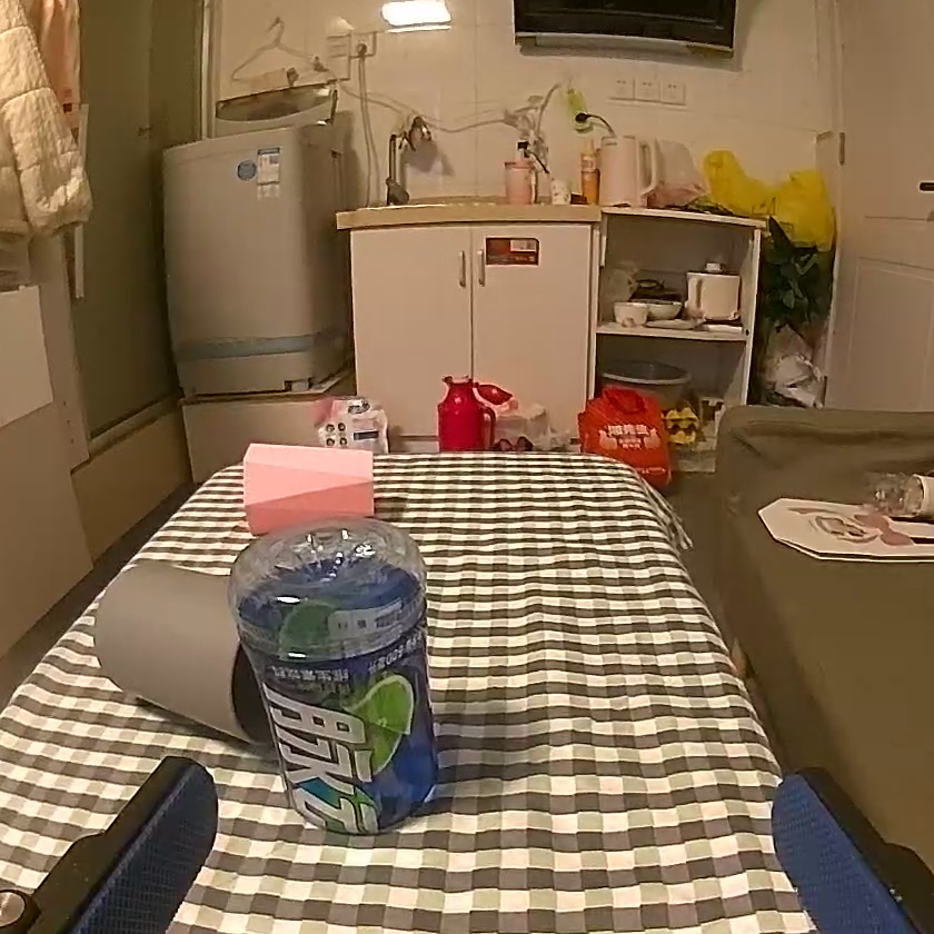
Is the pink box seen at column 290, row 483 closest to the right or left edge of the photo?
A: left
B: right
A
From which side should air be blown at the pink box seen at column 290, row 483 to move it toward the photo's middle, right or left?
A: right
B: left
B
